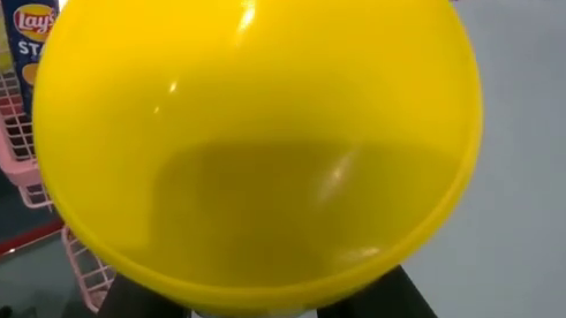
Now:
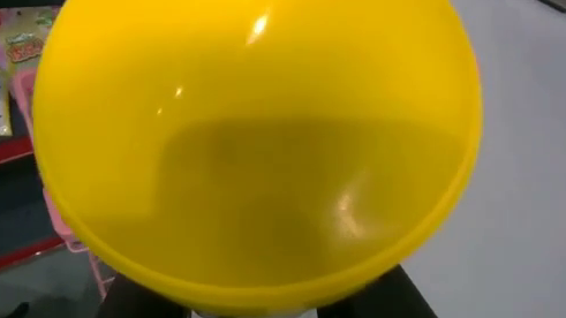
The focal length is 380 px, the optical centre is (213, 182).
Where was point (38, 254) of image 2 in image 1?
[12, 251]
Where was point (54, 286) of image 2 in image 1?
[32, 286]
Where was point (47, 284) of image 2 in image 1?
[24, 284]
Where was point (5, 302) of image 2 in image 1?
out of view
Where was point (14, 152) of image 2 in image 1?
out of view
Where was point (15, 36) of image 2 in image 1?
out of view
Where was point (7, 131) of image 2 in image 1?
out of view
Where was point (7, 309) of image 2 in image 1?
out of view
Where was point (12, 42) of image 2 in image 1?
out of view
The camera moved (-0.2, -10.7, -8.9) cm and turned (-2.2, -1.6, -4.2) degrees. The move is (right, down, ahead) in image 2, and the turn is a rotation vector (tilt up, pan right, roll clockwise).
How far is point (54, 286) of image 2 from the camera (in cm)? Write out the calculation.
In image 1: (32, 286)
Lens distortion: small
Without the rotation = (32, 286) rotated by (2.2, 1.6, 4.2) degrees = (40, 256)
Disparity in y = 256 − 286 = -30 px
Pixels from centre = 256 − 182 = 74 px
Depth = (focal length × move down − pixels from centre × move ahead) ÷ disparity = (380 × (-10.7) − 74 × (-8.9)) ÷ (-30) = (-4066 − (-658.6)) ÷ (-30) = -3407.4 ÷ (-30) = 113.6 cm
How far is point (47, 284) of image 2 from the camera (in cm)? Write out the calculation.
In image 1: (24, 284)
Lens distortion: small
Without the rotation = (24, 284) rotated by (2.2, 1.6, 4.2) degrees = (32, 254)
Disparity in y = 254 − 284 = -30 px
Pixels from centre = 254 − 182 = 72 px
Depth = (focal length × move down − pixels from centre × move ahead) ÷ disparity = (380 × (-10.7) − 72 × (-8.9)) ÷ (-30) = (-4066 − (-640.8)) ÷ (-30) = -3425.2 ÷ (-30) = 114.2 cm
